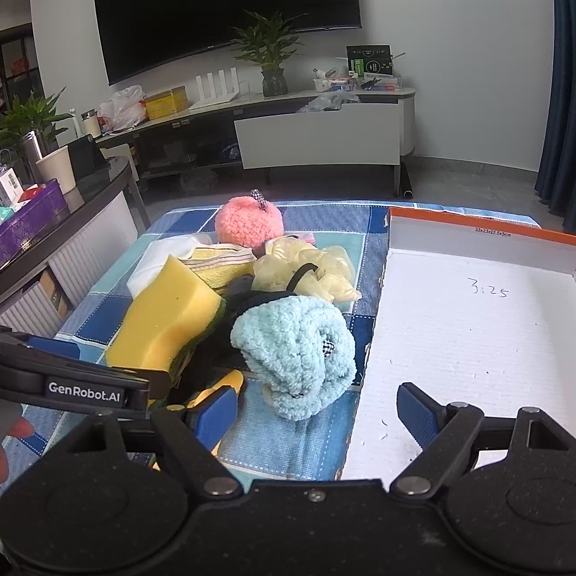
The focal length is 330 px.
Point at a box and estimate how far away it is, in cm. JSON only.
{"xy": [173, 100], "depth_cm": 122.9}
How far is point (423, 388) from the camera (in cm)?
21.3
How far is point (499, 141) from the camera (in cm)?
128.3
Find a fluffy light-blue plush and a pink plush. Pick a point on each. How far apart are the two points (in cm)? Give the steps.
Fluffy light-blue plush: pixel (296, 343), depth ≈ 17.2 cm
Pink plush: pixel (247, 223), depth ≈ 31.5 cm
Gap across the image ≈ 11.9 cm
Depth gap = 31.5 − 17.2 = 14.3 cm
Straight-line distance = √(gap across the image² + depth gap²) = √(11.9² + 14.3²) = 18.6 cm
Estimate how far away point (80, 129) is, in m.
1.281
